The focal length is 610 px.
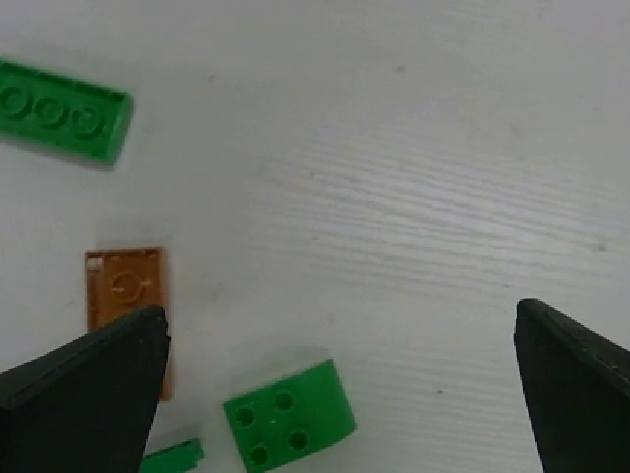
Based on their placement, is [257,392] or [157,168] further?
[157,168]

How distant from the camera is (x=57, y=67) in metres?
0.28

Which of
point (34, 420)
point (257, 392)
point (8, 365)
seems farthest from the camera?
point (8, 365)

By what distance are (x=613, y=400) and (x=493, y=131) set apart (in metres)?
0.20

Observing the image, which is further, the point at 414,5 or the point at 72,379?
the point at 414,5

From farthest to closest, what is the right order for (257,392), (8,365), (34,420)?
(8,365)
(257,392)
(34,420)

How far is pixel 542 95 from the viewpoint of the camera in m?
0.28

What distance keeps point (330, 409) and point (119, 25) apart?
0.20 metres

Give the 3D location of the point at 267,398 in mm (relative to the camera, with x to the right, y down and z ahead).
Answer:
(-19, 65, 242)

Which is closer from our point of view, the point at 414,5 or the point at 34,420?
the point at 34,420

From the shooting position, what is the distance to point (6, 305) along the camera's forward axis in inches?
10.48

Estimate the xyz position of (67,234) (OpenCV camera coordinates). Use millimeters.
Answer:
(-107, -1, 270)

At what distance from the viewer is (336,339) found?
0.863ft

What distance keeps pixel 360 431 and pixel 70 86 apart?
19.5 cm

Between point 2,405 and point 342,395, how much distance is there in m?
0.18

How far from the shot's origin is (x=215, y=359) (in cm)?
26.2

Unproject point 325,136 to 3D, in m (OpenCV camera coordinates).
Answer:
(0.005, -0.045, 0.274)

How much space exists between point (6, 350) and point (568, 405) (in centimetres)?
23.7

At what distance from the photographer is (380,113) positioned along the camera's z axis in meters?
0.28

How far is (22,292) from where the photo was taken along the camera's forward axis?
0.27 metres

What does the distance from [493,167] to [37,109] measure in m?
0.20

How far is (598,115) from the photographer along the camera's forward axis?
274 millimetres

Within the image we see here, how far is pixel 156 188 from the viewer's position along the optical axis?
272 millimetres
